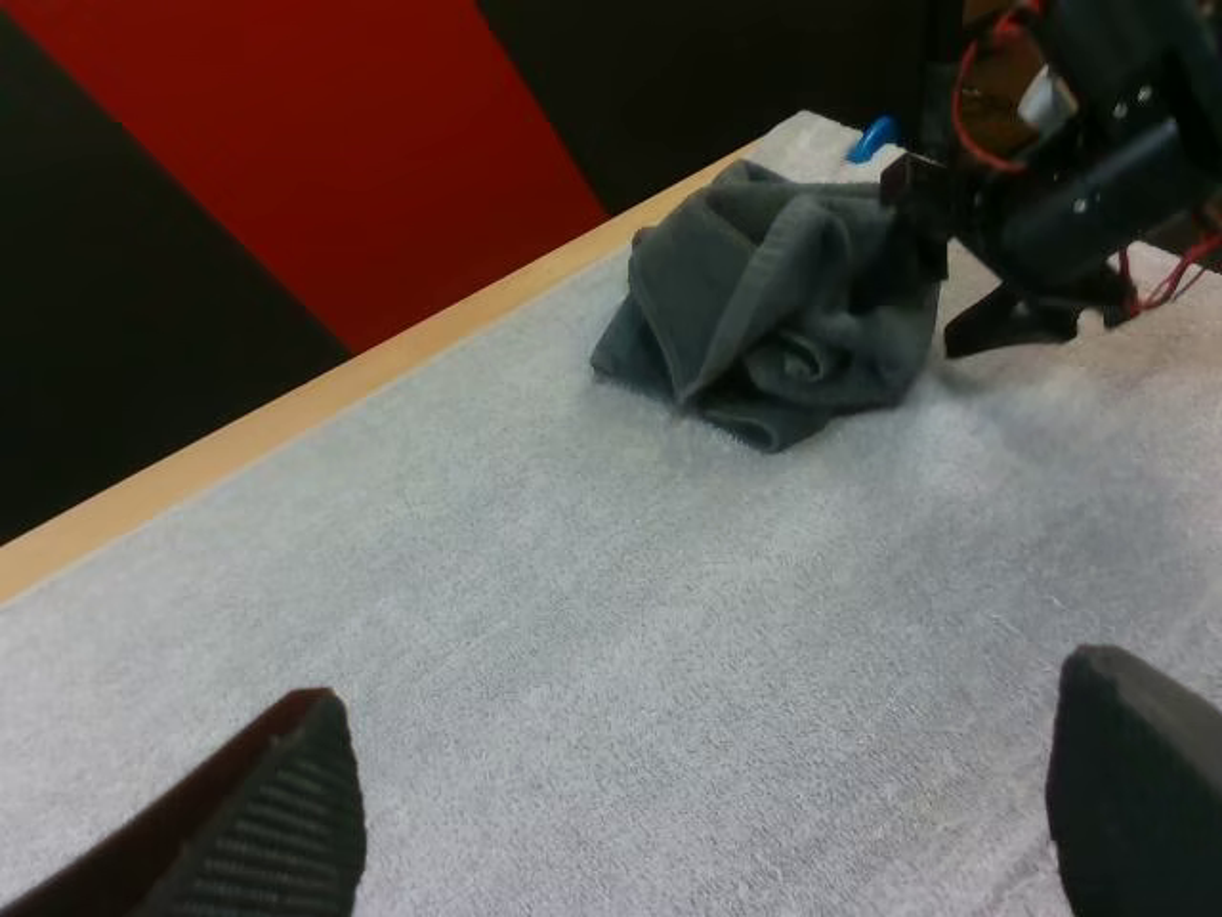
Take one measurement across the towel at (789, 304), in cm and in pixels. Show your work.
Real size ~ 15.4 cm
Edges: (632, 248), (928, 355)
Apparent size = sqrt((928 - 632)**2 + (355 - 248)**2) = 315 px
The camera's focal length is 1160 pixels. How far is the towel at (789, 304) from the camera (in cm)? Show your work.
Depth = focal length * real size / apparent size = 1160 * 15.4 / 315 = 56.7 cm
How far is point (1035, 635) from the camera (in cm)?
45.9
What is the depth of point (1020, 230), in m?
0.46
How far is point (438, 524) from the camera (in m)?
0.55
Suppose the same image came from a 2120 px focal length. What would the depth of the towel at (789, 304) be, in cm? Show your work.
Depth = focal length * real size / apparent size = 2120 * 15.4 / 315 = 103.6 cm
